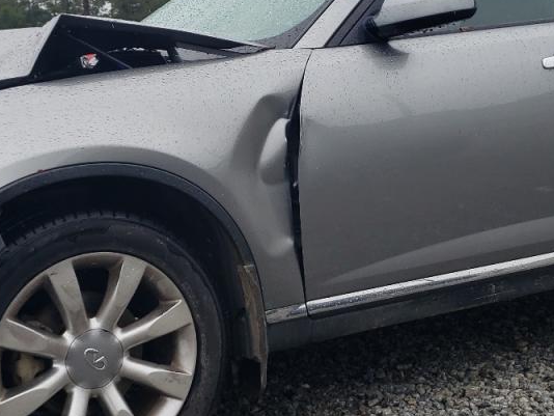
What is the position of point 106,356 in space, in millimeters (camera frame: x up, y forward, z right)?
(-412, 2906, -473)

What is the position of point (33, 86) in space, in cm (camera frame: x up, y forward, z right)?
(35, 303, -69)

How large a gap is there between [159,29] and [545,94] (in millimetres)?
1361

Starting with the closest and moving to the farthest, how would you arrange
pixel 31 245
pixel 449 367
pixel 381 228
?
pixel 31 245
pixel 381 228
pixel 449 367

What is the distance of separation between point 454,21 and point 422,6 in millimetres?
146

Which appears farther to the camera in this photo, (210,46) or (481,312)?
(481,312)

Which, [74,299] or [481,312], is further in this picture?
[481,312]

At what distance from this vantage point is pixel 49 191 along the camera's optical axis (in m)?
2.92

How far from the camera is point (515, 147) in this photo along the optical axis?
11.6 feet

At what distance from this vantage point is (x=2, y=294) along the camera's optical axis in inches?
109

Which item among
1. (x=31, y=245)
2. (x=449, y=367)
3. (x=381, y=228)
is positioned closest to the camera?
(x=31, y=245)

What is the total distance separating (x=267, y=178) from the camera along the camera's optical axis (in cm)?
316

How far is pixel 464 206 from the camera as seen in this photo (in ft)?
11.4

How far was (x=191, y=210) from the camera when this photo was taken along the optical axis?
3.10 m

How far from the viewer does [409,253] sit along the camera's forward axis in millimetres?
3398

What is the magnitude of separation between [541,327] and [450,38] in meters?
1.53

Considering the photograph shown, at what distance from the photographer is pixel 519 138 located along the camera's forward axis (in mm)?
3539

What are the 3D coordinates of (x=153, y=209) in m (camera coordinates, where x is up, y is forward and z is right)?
(0.00, 3.11, -0.37)

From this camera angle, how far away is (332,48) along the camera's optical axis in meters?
3.33

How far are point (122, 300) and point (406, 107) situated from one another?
1095mm

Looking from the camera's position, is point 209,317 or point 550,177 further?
point 550,177

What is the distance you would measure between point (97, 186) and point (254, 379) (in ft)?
3.64

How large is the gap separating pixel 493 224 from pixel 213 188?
1045 millimetres
